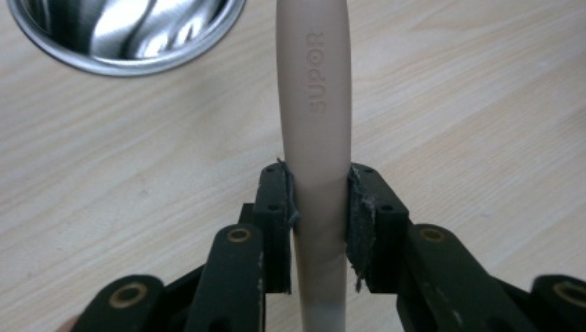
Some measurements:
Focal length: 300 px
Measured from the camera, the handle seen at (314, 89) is 8.3 cm away.
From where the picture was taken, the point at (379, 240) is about 7.5 cm away.
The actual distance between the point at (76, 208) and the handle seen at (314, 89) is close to 15.0 cm.
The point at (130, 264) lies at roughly 15.6 cm from the camera.
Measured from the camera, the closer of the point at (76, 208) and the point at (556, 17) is the point at (76, 208).
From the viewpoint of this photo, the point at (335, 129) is 8.7 cm away.
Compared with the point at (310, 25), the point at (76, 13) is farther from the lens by 9.8 cm.
